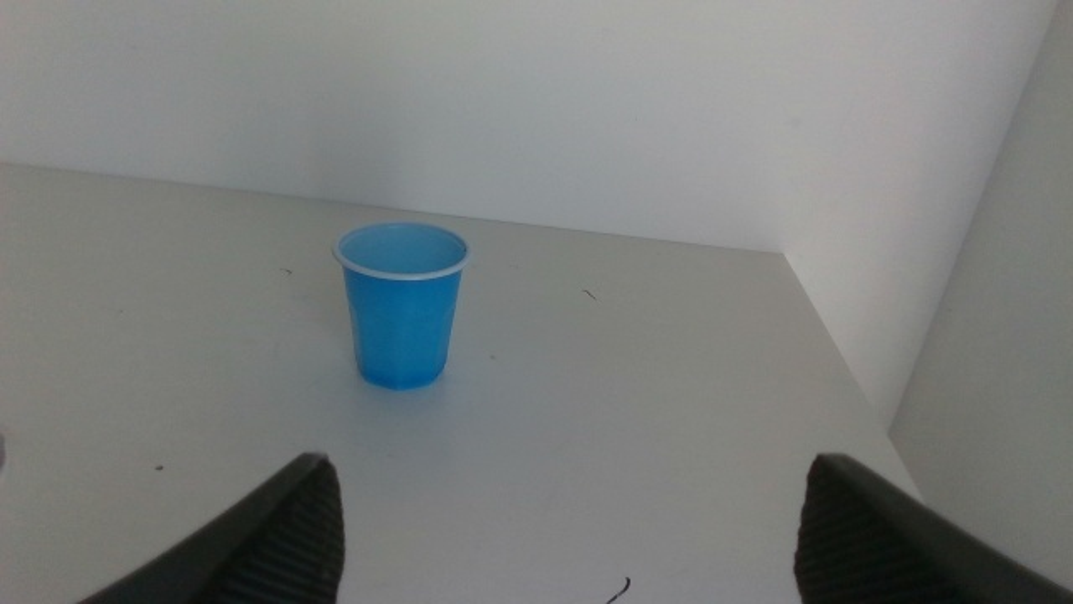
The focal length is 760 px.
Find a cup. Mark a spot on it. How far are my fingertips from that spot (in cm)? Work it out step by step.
Where the fingertips would meet: pixel (572, 510), depth ≈ 11.9 cm
Cup: pixel (404, 259), depth ≈ 42.6 cm
Forward = object depth - fingertip depth = 42.6 - 11.9 = 30.7 cm
Right of the fingertips ≈ -7.5 cm
Down from the fingertips ≈ -5.8 cm
Distance = √(forward² + right² + down²) = √(30.7² + (-7.5)² + (-5.8)²) = 32.1 cm
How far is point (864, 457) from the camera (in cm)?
39.9
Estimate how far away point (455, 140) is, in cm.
61.2
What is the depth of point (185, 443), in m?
0.362
